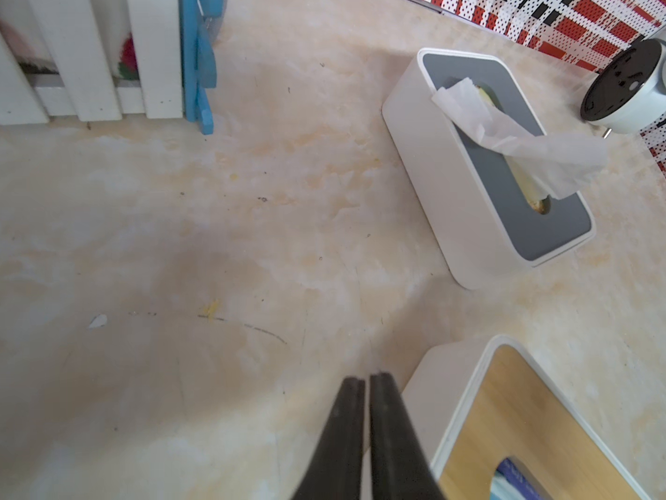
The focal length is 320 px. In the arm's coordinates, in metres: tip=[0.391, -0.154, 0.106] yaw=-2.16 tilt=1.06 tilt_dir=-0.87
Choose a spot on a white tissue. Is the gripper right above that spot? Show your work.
White tissue: at (561, 160)
Spot straight below the gripper: (285, 401)
Gap right in the image ≈ 0.134 m
Gap up in the image ≈ 0.124 m
Image right, in the arm's axes = (cos(yaw), sin(yaw)) = (cos(-2.16), sin(-2.16)) = (-0.556, -0.831)
Image up, in the arm's axes = (-sin(yaw), cos(yaw)) = (0.831, -0.556)
Move = gap right * image right + gap up * image up = 0.134 * (-0.556, -0.831) + 0.124 * (0.831, -0.556) = (0.029, -0.180) m
Goal = tip + move = (0.391, -0.154) + (0.029, -0.180) = (0.420, -0.334) m
Distance to move = sqrt(0.029^2 + (-0.180)^2) = 0.182 m
Lined up (within 0.02 m)? 0.182 >= 0.02, so no
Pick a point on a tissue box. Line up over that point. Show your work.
Tissue box: at (495, 238)
Spot straight below the gripper: (285, 401)
Gap right in the image ≈ 0.119 m
Gap up in the image ≈ 0.092 m
Image right, in the arm's axes = (cos(yaw), sin(yaw)) = (cos(-2.16), sin(-2.16)) = (-0.556, -0.831)
Image up, in the arm's axes = (-sin(yaw), cos(yaw)) = (0.831, -0.556)
Move = gap right * image right + gap up * image up = 0.119 * (-0.556, -0.831) + 0.092 * (0.831, -0.556) = (0.010, -0.150) m
Goal = tip + move = (0.391, -0.154) + (0.010, -0.150) = (0.401, -0.304) m
Distance to move = sqrt(0.010^2 + (-0.150)^2) = 0.150 m
Lined up already (within 0.02 m)? 0.150 >= 0.02, so no
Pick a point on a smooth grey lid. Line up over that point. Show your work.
Smooth grey lid: at (539, 233)
Spot straight below the gripper: (285, 401)
Gap right in the image ≈ 0.158 m
Gap up in the image ≈ 0.102 m
Image right, in the arm's axes = (cos(yaw), sin(yaw)) = (cos(-2.16), sin(-2.16)) = (-0.556, -0.831)
Image up, in the arm's axes = (-sin(yaw), cos(yaw)) = (0.831, -0.556)
Move = gap right * image right + gap up * image up = 0.158 * (-0.556, -0.831) + 0.102 * (0.831, -0.556) = (-0.003, -0.188) m
Goal = tip + move = (0.391, -0.154) + (-0.003, -0.188) = (0.388, -0.342) m
Distance to move = sqrt((-0.003)^2 + (-0.188)^2) = 0.188 m
Lined up already (within 0.02 m)? 0.188 >= 0.02, so no
